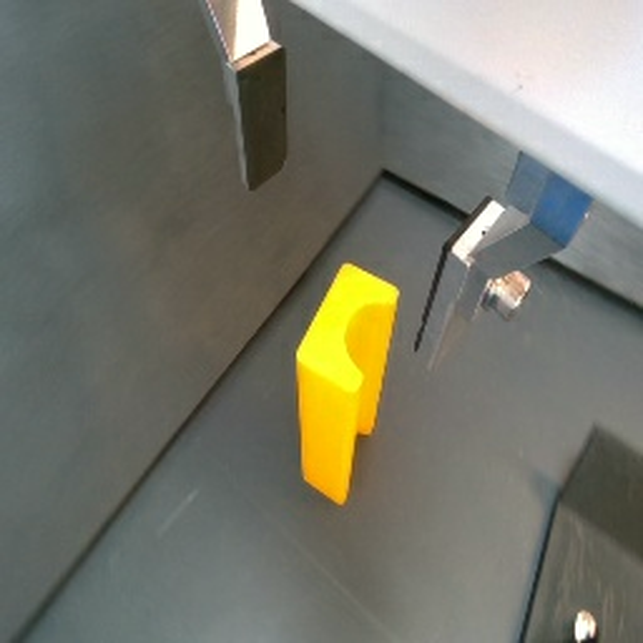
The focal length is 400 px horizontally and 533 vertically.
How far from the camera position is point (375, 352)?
7.97 inches

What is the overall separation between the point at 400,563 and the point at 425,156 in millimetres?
261

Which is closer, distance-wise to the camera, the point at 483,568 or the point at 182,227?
the point at 483,568

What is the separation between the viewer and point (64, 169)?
0.218m

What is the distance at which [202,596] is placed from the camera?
0.701 feet

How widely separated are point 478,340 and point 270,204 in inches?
6.83

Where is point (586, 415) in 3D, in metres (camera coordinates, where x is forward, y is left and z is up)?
(0.263, -0.184, -0.046)

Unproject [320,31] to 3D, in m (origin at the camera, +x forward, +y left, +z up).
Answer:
(0.333, -0.005, 0.187)

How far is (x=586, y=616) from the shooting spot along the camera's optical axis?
0.195 metres

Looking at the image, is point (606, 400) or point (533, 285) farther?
point (533, 285)

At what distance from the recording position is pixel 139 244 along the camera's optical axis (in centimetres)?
24.0

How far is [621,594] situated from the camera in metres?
0.207

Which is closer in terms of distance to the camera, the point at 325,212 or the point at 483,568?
the point at 483,568

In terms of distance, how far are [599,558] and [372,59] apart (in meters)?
0.341

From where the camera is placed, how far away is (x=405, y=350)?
0.946 feet

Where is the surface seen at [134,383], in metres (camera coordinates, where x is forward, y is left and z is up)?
(0.235, 0.108, -0.026)

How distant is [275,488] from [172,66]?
0.215 meters

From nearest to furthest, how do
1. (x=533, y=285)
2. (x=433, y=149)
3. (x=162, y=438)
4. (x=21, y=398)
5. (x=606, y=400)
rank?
(x=21, y=398), (x=162, y=438), (x=606, y=400), (x=533, y=285), (x=433, y=149)

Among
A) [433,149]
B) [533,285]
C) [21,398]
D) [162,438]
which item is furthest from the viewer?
[433,149]

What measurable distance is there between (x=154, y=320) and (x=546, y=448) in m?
0.257

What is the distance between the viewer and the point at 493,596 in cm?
21.3

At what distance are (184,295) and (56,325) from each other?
0.072 meters

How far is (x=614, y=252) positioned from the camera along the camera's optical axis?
29.7 centimetres
